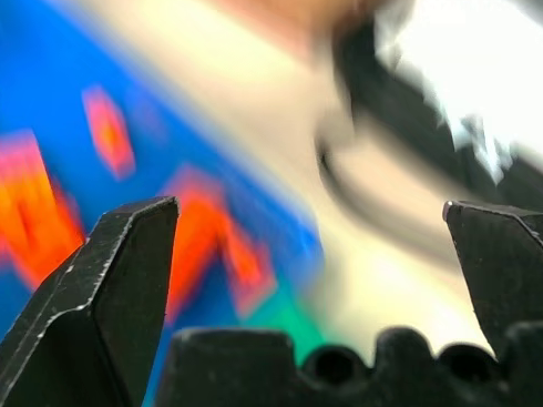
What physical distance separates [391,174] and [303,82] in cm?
10.6

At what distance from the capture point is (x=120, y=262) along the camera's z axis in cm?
6.7

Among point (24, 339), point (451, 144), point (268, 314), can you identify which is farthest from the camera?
point (451, 144)

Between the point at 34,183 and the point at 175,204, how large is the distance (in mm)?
207

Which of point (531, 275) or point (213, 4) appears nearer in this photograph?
point (531, 275)

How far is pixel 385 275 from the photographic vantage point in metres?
0.283

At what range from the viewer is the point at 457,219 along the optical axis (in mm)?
99

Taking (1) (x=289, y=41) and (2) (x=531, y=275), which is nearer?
(2) (x=531, y=275)

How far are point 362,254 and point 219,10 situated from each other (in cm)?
25.2

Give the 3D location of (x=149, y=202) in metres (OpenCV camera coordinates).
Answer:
(-0.025, 0.000, 0.091)

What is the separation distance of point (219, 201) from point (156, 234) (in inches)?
7.12

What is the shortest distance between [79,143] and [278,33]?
196 millimetres

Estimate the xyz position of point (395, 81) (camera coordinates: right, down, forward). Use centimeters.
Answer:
(10.0, -9.9, 35.2)

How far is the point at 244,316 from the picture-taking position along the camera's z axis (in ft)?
0.755

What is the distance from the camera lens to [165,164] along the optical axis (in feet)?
0.935

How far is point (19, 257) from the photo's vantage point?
0.799ft

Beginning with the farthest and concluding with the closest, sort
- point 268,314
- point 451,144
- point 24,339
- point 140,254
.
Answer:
point 451,144, point 268,314, point 140,254, point 24,339

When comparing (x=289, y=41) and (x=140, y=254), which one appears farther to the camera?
(x=289, y=41)

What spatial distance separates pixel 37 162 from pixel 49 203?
1.32 inches

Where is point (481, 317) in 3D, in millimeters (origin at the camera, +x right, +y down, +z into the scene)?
(42, 23, 87)

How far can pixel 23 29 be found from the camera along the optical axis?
328mm

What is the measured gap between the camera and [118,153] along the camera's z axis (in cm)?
28.9

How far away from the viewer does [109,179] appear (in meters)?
0.279
